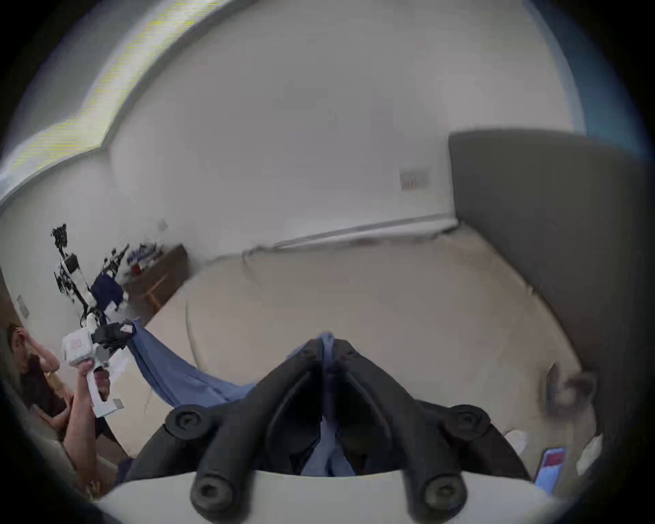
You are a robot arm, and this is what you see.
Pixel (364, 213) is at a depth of 118.8 cm.
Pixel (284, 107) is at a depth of 89.2 cm.
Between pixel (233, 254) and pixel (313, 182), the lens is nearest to pixel (313, 182).
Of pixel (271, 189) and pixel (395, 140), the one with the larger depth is pixel (271, 189).
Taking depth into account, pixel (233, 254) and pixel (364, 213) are 110.6 cm apart.
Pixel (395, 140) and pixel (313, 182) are 55.8 cm apart.
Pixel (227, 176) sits 116.4 cm from the camera.
